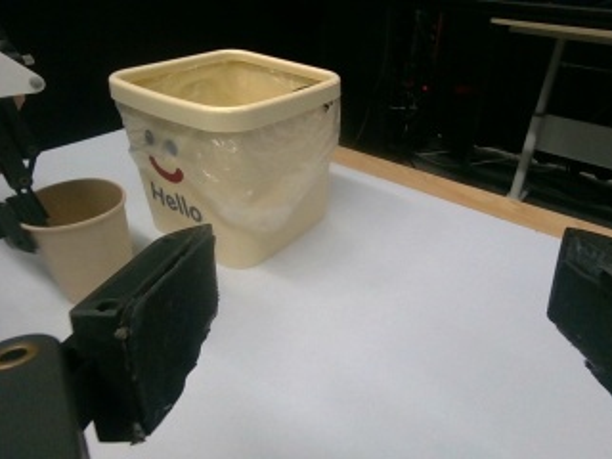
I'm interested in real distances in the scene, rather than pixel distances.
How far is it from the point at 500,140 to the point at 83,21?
5.833 feet

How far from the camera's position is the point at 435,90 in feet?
6.700

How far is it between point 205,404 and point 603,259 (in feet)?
0.824

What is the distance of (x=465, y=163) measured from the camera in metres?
2.071

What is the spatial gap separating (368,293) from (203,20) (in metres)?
0.998

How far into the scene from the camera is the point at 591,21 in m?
1.015

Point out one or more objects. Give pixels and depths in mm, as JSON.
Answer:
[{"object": "cup", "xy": [85, 234], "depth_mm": 300}, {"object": "bin", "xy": [243, 173], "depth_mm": 326}]

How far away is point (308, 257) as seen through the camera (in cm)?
39.7

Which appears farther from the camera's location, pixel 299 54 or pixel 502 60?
pixel 502 60

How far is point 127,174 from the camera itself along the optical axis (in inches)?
21.46

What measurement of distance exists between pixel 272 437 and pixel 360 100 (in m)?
1.709

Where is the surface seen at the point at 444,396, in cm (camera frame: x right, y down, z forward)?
(9.2, 11.1, 26.8)

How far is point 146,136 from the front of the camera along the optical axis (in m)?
0.359

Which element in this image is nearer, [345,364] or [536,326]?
[345,364]

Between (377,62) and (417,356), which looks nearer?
(417,356)

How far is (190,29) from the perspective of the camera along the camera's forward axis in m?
1.062

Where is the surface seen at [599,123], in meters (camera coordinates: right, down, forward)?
(1.220, -0.442, 1.620)

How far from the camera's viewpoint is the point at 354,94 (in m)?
1.788
